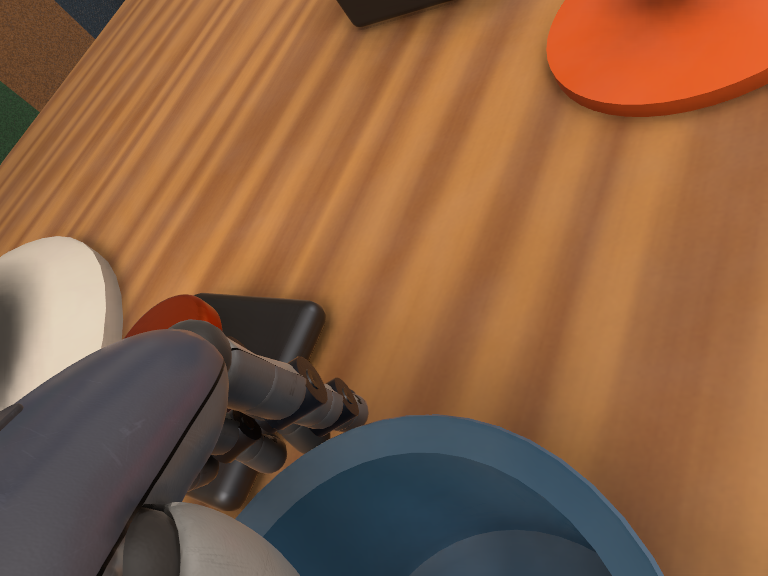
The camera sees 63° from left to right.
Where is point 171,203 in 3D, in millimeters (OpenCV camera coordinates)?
(-172, -68, 507)

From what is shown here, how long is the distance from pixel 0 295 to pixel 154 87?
289 millimetres

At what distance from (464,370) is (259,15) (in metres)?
0.502

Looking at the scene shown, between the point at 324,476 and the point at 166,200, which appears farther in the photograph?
the point at 166,200

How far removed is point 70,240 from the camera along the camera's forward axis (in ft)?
1.758

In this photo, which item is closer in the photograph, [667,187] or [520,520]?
[520,520]

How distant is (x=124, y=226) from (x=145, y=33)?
41.3cm

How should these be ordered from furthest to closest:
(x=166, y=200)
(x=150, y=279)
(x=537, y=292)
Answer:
1. (x=166, y=200)
2. (x=150, y=279)
3. (x=537, y=292)

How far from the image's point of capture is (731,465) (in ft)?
0.639

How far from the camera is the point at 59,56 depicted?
1495 mm

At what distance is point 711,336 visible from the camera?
8.64 inches

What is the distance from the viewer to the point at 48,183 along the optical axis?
70.3 centimetres

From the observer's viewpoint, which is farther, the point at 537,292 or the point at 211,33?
the point at 211,33

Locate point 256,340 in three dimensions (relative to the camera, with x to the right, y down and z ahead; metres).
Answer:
(-0.066, 0.027, 0.324)

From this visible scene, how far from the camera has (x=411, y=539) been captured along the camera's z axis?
215mm

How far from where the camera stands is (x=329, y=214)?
1.251ft

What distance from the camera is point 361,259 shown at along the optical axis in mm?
343

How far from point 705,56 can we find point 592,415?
0.550ft

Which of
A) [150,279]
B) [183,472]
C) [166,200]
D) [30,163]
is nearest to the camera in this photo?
[183,472]

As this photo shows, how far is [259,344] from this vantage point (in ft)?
1.054

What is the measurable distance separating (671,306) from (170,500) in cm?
19.6

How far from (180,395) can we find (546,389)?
0.541ft

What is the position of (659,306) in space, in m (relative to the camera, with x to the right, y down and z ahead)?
(0.104, 0.007, 0.236)
